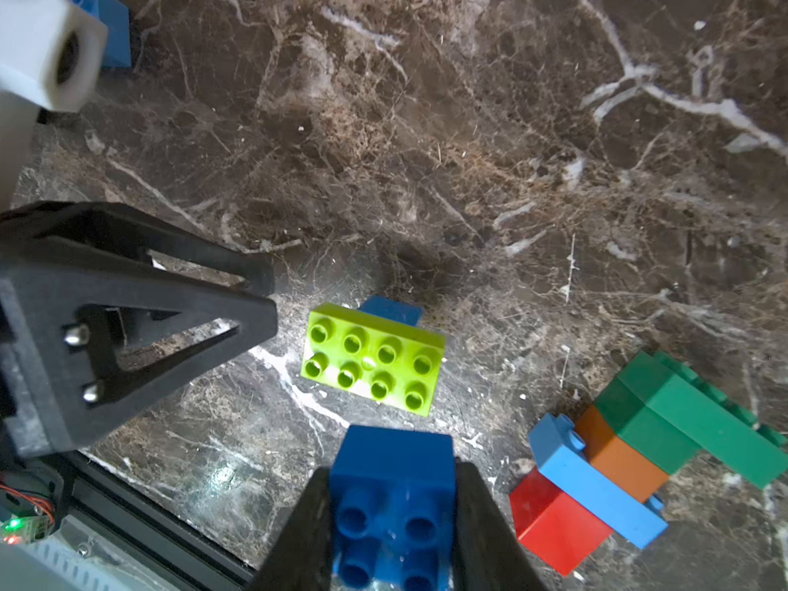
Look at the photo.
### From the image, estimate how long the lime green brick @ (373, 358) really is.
0.062 m

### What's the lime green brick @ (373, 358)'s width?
0.035 m

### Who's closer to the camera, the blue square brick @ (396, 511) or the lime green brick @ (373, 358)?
the blue square brick

